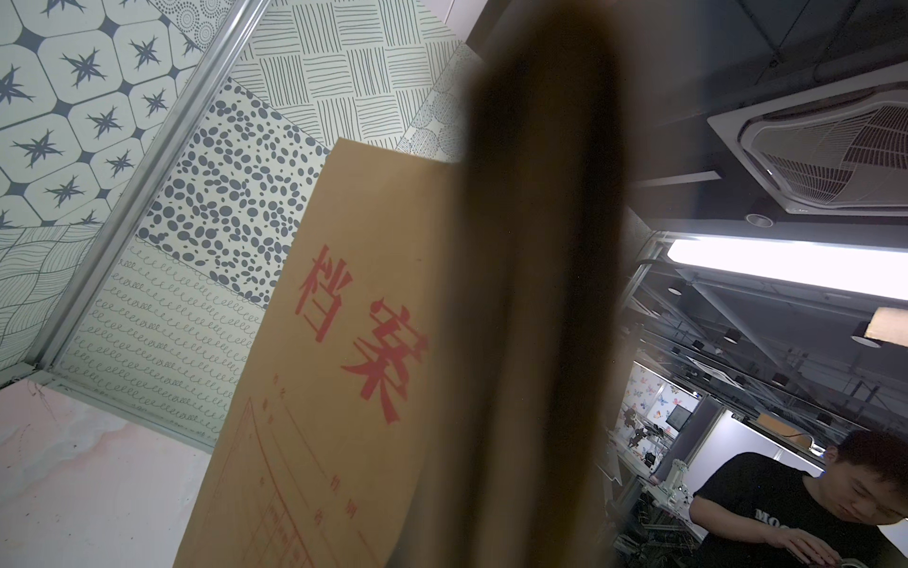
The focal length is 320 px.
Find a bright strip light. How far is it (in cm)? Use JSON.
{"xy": [739, 253], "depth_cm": 64.6}
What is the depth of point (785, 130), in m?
1.69
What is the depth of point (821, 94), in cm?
147.0
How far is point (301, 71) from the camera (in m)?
0.62
